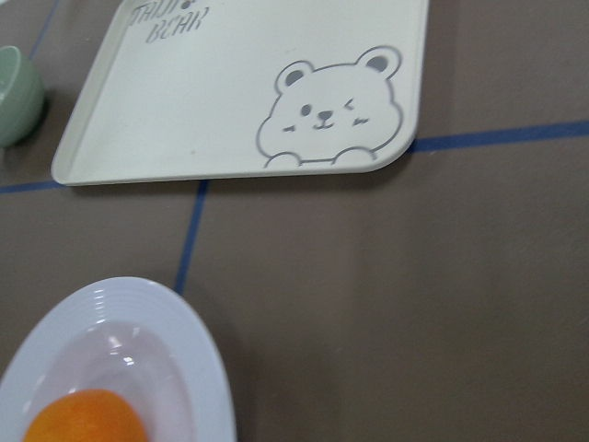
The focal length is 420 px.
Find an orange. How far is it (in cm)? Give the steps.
Position in the image: (86, 414)
Endpoints: (37, 415), (137, 415)
Size in the image = 137 − 37 = 100 px
Physical size ≈ 6.1 cm
Depth = focal length × physical size / size in the image = 420 × 6.1 / 100 = 25.6 cm
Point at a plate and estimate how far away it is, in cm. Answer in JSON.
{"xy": [125, 336], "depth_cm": 29.4}
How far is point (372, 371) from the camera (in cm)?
23.2
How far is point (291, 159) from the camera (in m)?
0.31
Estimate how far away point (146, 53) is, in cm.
46.3
